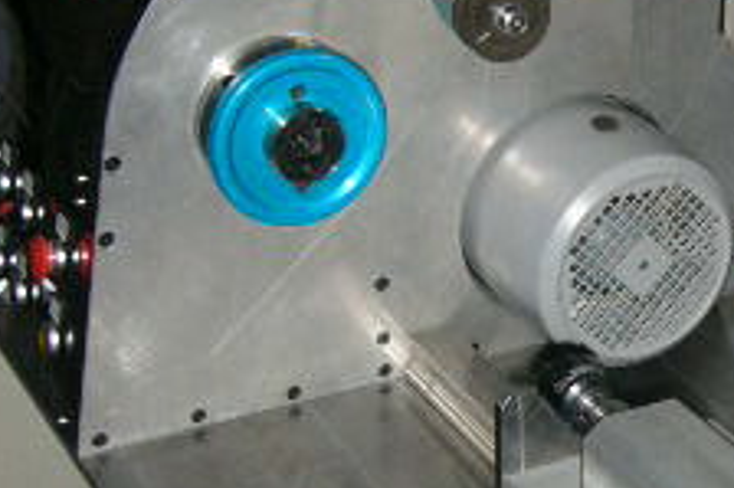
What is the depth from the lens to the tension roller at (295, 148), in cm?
181.8
